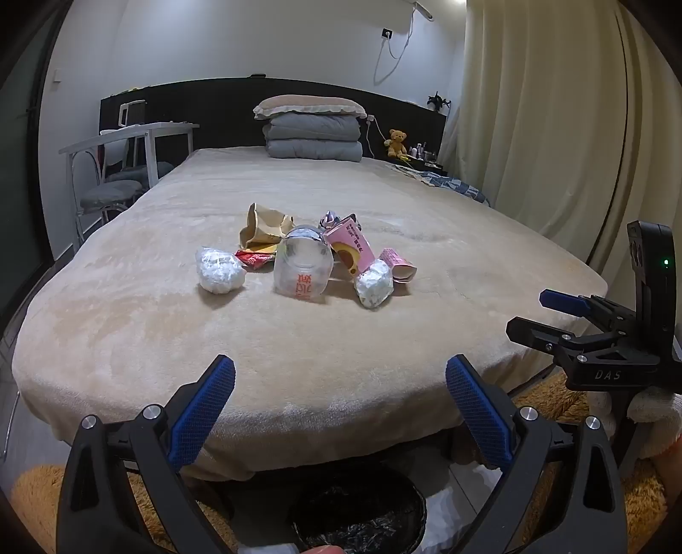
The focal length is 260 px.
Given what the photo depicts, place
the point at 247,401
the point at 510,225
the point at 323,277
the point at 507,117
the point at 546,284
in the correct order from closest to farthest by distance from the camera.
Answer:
the point at 247,401, the point at 323,277, the point at 546,284, the point at 510,225, the point at 507,117

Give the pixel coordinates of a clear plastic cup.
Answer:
(302, 266)

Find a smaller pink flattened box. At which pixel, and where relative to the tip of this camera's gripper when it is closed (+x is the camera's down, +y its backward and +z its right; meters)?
(398, 266), offset (-0.059, -0.198, 0.071)

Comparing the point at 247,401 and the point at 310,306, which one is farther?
the point at 310,306

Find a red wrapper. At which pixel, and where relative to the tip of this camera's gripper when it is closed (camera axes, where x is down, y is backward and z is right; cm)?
(253, 259), offset (-6.7, -18.9, -11.2)

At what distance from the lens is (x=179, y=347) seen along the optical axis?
20.4 centimetres

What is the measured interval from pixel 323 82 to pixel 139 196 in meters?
1.560

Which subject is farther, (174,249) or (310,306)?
(174,249)

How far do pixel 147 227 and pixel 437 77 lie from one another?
8.772 feet

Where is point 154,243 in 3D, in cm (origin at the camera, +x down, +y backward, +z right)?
(-6.5, -33.4, -29.4)

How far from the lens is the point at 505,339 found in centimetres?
31.4

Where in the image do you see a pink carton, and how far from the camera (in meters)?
(350,247), 0.300 meters

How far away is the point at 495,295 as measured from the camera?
38.2 centimetres

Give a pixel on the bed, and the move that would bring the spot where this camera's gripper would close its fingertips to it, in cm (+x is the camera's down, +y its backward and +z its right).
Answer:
(298,341), offset (1.8, -11.4, -4.2)

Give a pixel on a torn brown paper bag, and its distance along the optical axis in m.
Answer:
(264,227), 0.334 m

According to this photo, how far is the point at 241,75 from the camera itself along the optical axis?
138.5 centimetres

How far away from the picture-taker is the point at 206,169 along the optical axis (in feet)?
2.901

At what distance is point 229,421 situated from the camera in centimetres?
17.9

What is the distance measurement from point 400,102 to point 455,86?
0.636m

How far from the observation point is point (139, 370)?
0.171m

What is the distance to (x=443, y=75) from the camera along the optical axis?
5.894 feet

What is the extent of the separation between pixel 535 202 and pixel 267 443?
1665 millimetres

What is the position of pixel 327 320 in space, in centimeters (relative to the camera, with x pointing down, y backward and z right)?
(3.7, -27.7, -1.6)
